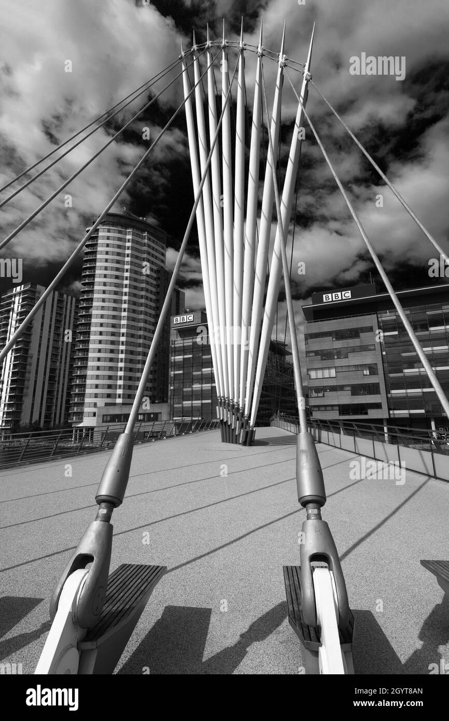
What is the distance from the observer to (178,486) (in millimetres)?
9742

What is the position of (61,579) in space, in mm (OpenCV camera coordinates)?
(-1094, 1471, 2375)

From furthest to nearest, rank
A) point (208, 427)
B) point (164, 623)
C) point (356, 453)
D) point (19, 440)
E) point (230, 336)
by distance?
point (208, 427) > point (230, 336) > point (356, 453) > point (19, 440) > point (164, 623)

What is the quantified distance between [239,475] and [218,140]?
2097cm

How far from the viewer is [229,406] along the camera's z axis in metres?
20.6

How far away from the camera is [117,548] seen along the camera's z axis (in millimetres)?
5402

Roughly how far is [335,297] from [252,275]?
6188 centimetres

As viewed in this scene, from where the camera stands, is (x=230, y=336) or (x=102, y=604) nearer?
(x=102, y=604)

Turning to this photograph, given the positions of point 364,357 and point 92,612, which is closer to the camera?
point 92,612

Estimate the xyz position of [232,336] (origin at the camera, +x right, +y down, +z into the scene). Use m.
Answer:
(0.42, -1.30, 19.52)

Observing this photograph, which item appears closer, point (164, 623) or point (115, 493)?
point (115, 493)

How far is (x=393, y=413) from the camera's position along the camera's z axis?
64812mm

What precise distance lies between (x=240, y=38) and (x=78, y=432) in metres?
19.3

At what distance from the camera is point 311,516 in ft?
8.32

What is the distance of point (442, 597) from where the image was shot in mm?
3865

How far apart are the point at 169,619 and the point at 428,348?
70922 mm

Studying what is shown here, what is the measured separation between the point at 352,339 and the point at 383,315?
25.0ft

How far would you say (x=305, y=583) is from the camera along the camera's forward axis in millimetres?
2320

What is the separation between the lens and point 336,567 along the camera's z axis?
233cm

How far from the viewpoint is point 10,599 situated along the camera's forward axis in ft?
12.8

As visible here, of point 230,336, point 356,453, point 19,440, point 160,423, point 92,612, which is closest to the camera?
point 92,612

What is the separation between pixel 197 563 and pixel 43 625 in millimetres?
2001

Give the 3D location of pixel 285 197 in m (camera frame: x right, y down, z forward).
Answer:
(2.95, -7.81, 16.97)
